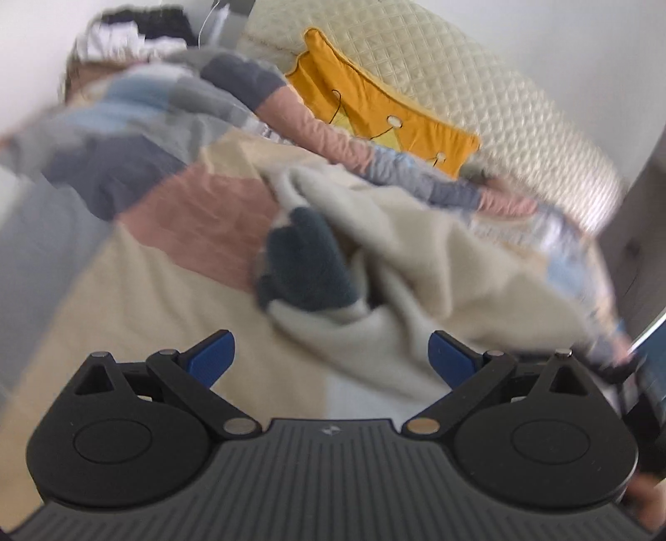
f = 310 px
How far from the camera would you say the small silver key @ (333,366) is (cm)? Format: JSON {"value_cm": null}
